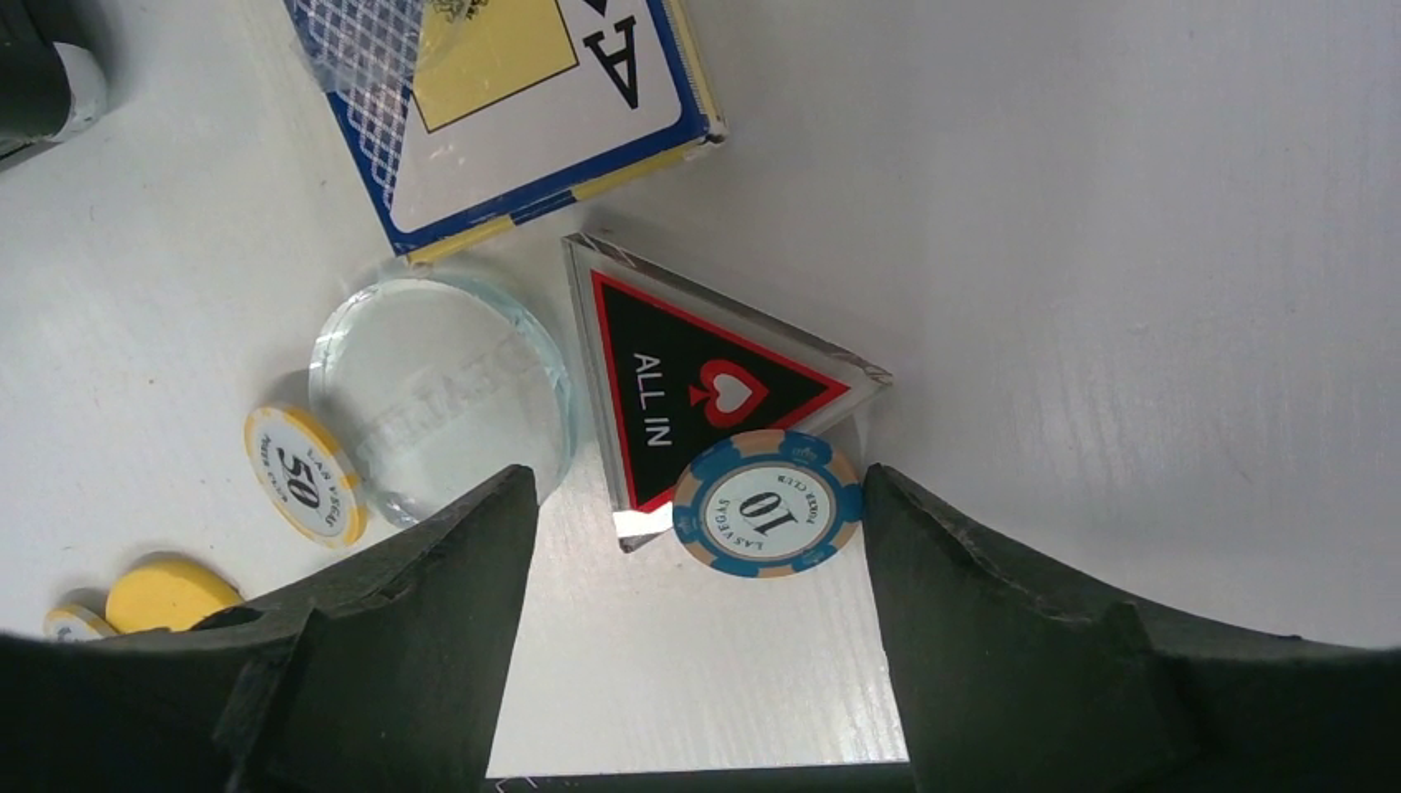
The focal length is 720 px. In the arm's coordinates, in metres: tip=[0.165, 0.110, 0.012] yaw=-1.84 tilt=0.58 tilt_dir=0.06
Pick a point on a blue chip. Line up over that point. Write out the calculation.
Blue chip: pixel (765, 499)
Going straight down, the gripper lands at: (698, 477)
Gap right in the picture: about 0.015 m
Gap up in the picture: about -0.001 m
Picture right, in the arm's axes = (cos(yaw), sin(yaw)) = (cos(-1.84), sin(-1.84)) = (-0.266, -0.964)
Picture up, in the arm's axes = (-sin(yaw), cos(yaw)) = (0.964, -0.266)
Move = gap right * picture right + gap up * picture up = 0.015 * (-0.266, -0.964) + (-0.001) * (0.964, -0.266) = (-0.005, -0.014) m
Target = tip + move = (0.165, 0.110) + (-0.005, -0.014) = (0.160, 0.096) m
Length of the move = sqrt((-0.005)^2 + (-0.014)^2) = 0.015 m
Lined up before moving (within 0.02 m)? 0.015 < 0.02, so yes
